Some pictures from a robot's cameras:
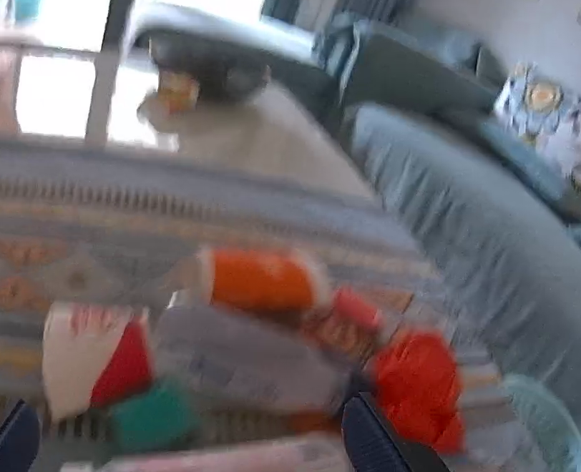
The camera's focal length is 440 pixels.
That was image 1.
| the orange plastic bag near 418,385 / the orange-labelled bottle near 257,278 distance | 15.9 centimeters |
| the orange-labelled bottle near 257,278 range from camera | 35.8 centimeters |
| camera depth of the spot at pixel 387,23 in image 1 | 251.6 centimeters |
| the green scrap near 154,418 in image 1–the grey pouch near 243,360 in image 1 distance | 7.2 centimeters |
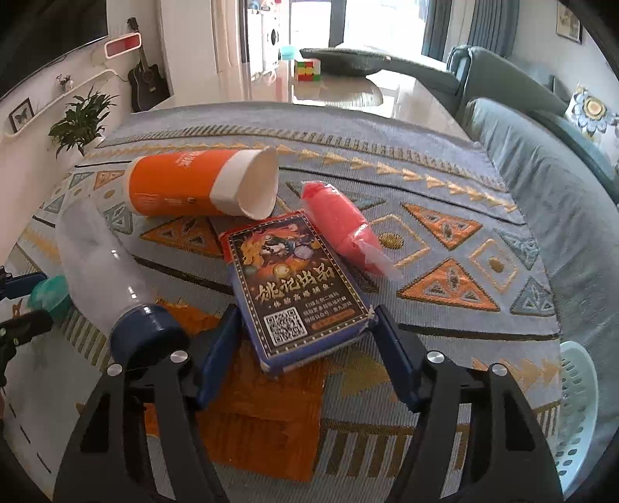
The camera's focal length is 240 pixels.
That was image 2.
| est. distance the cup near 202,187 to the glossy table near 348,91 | 42.7 centimeters |
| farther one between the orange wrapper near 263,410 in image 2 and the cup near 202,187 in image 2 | the cup |
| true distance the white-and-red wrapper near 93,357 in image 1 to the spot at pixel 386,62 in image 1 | 146.6 centimeters |
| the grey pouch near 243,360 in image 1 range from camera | 28.6 centimeters |
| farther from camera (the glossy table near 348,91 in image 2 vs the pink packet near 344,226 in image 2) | the glossy table |
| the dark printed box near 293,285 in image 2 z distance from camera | 11.6 centimeters |
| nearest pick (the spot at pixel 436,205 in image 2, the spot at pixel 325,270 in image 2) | the spot at pixel 325,270 in image 2 |
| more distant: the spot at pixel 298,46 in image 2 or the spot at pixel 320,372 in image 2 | the spot at pixel 298,46 in image 2 |
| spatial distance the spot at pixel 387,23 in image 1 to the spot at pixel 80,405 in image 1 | 281.3 centimeters |
